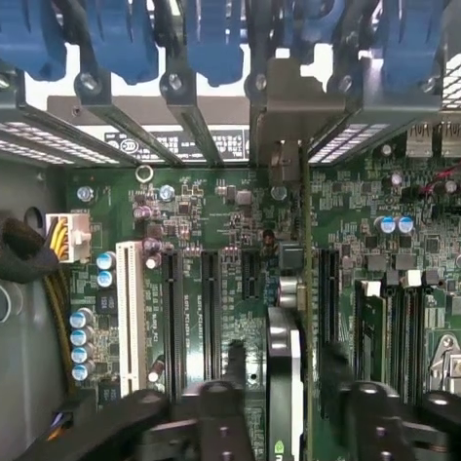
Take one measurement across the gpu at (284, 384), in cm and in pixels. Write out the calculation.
True span ≈ 1.3 cm
Edge pixels: (267, 385), (303, 384)
Span in pixels = √((303 - 267)² + (385 - 384)²) = 36 px
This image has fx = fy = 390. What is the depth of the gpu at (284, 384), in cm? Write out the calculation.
Depth = focal length × true span / span in pixels = 390 × 1.3 / 36 = 14.1 cm
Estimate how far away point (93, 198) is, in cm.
19.7
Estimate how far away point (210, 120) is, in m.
0.201
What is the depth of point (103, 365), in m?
0.201
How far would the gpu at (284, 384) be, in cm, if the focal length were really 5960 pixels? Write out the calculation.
Depth = focal length × true span / span in pixels = 5960 × 1.3 / 36 = 215.2 cm
